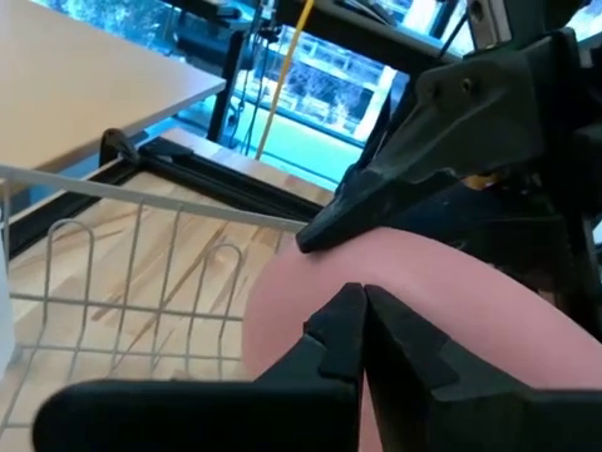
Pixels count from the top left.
From the viewpoint of this photo, pixel [546, 47] is 0.117 m away.
From the viewpoint of this photo, pixel [444, 423] is 0.051 m away.
From the viewpoint of this photo, pixel [242, 275] is 0.469 m away.
From the viewpoint of this photo, pixel [103, 187] is 0.279 m away.
From the viewpoint of this photo, pixel [77, 373] is 0.311 m away.
